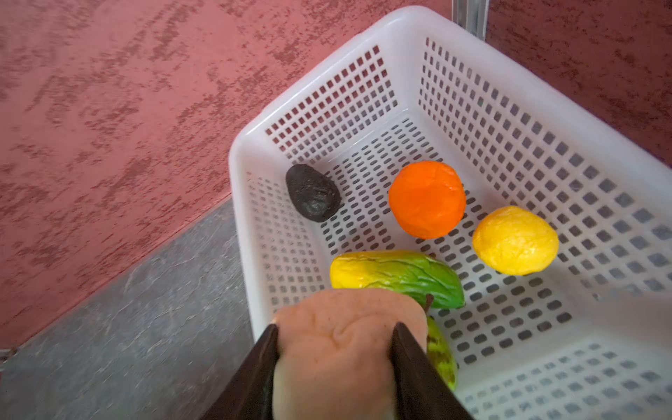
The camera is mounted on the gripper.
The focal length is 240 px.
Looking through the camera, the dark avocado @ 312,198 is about 274 millimetres away.
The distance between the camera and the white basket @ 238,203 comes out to 249 millimetres.
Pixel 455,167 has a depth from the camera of 269 millimetres.
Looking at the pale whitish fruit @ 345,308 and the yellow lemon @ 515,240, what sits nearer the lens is the pale whitish fruit.
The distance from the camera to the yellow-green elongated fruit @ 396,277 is 208 millimetres.
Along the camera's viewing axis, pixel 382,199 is 293 millimetres out.
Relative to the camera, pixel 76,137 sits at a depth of 289 millimetres.
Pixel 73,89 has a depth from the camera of 254 millimetres.
